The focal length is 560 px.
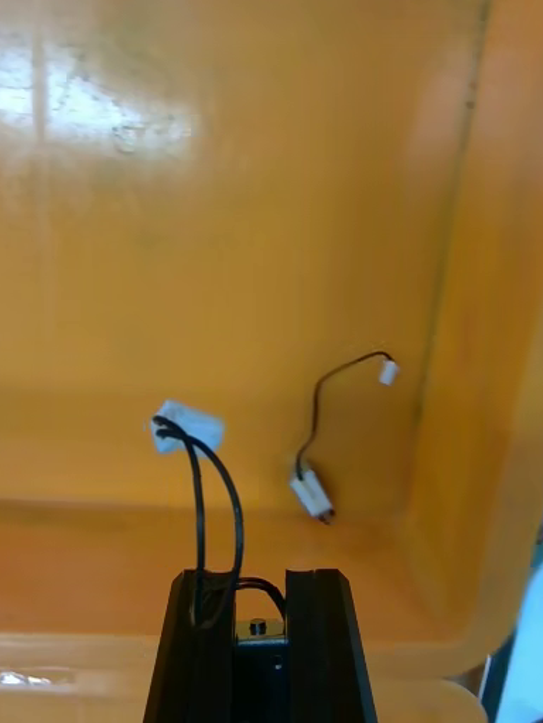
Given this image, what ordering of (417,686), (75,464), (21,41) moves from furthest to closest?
(75,464), (417,686), (21,41)

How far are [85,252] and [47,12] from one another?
0.08 metres

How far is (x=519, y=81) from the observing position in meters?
0.17

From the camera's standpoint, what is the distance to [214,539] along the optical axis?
234mm

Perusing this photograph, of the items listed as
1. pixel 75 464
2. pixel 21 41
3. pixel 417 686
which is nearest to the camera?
pixel 21 41

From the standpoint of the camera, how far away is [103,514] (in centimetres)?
24.4

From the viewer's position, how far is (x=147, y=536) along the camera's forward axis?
9.29 inches

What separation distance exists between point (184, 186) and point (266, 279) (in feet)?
0.15

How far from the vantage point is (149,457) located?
0.24m

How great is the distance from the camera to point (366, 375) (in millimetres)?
230

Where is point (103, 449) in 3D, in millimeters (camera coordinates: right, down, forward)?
(-71, 37, 238)

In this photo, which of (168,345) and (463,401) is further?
(168,345)

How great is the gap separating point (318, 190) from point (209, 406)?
0.319 feet

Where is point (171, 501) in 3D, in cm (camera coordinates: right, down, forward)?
(-4.4, 6.1, 24.8)

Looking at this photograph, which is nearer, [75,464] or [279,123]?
[279,123]

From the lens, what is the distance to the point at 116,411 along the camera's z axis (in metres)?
0.23

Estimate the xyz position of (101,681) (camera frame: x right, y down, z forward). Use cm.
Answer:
(-5.9, 11.0, 19.7)

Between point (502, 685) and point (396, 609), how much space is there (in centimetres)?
13.4

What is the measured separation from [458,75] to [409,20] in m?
0.03

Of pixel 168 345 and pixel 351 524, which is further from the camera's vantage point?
pixel 351 524

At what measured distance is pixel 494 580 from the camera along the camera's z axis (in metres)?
0.19

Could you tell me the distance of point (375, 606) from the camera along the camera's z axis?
0.687 ft

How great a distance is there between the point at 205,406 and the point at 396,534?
99 mm
